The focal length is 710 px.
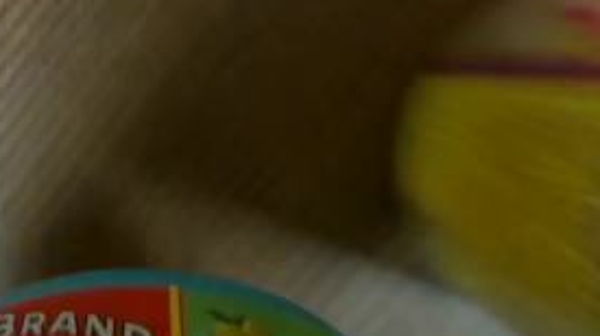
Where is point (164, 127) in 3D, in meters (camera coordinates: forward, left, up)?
(0.121, 0.023, 0.007)

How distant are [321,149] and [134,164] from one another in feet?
0.107

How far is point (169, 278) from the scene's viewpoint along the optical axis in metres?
0.082

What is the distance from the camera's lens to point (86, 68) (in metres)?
0.116

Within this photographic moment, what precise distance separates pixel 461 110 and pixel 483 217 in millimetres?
18

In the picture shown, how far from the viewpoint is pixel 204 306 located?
79 mm

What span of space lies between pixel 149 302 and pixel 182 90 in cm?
5.2

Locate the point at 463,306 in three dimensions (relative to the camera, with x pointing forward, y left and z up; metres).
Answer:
(0.138, -0.029, -0.026)

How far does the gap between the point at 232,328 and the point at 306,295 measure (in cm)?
5.4

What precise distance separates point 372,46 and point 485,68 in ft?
0.064

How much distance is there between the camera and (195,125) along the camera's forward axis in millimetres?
122

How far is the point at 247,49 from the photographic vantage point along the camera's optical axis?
12.2cm

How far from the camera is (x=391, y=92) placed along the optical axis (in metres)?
0.129

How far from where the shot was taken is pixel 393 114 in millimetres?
129

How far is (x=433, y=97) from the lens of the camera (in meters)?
0.125

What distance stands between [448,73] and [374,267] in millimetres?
36

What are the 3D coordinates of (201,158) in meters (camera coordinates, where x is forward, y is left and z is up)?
(0.123, 0.017, 0.002)

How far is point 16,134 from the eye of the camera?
4.54 inches
